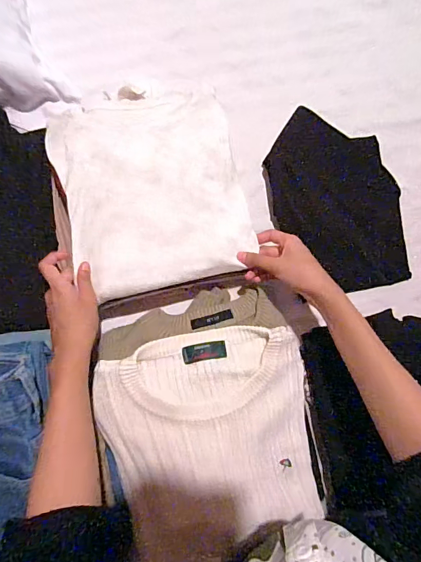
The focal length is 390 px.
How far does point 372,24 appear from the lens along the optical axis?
582mm

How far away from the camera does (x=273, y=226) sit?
0.553 m

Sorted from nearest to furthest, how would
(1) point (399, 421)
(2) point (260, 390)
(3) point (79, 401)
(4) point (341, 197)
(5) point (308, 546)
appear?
(5) point (308, 546) → (1) point (399, 421) → (3) point (79, 401) → (2) point (260, 390) → (4) point (341, 197)

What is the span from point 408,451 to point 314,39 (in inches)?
22.47

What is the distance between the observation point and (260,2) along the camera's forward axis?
59.4 centimetres

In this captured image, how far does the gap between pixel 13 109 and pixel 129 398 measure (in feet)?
1.450

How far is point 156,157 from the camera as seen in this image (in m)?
0.484

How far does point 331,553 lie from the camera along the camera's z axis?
27.3 centimetres

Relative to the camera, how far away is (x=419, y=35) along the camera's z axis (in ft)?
1.913

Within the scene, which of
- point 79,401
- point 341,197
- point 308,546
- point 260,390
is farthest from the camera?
point 341,197

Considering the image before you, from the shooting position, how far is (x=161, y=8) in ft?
1.983

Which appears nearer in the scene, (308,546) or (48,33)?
(308,546)

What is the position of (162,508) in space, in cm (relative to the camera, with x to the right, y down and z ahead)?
(-5.4, 26.6, 45.3)

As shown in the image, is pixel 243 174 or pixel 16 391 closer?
pixel 16 391

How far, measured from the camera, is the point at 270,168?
552 mm

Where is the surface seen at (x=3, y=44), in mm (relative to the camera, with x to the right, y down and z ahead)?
(-258, -298, 511)

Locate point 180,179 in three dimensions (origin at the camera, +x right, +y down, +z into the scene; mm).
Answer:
(-35, -125, 484)

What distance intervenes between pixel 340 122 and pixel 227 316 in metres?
0.335

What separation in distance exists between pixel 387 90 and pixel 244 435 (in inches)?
21.18

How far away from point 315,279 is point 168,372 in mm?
205

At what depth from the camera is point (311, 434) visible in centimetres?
51.6

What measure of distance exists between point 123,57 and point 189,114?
0.192 meters

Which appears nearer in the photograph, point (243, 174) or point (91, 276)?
point (91, 276)
